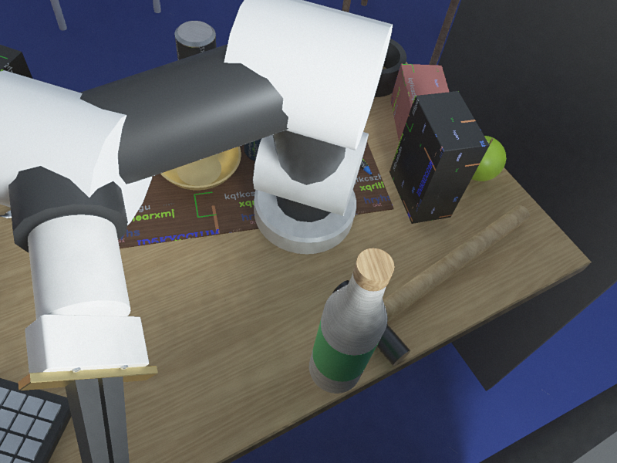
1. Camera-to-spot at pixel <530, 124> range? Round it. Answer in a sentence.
The camera is 101 cm from the spot at pixel <530, 124>.
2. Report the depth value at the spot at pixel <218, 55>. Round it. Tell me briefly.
Roughly 41 cm.
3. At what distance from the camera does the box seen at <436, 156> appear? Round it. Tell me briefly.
64 cm, roughly.
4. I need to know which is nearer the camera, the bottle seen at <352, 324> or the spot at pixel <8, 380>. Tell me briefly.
Looks like the bottle seen at <352, 324>.
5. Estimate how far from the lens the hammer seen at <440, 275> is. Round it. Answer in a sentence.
The depth is 67 cm.
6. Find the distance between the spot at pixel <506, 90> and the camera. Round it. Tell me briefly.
Approximately 103 cm.
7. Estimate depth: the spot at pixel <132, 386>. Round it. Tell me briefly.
Around 58 cm.
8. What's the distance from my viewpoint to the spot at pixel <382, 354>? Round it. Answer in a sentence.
It's 63 cm away.
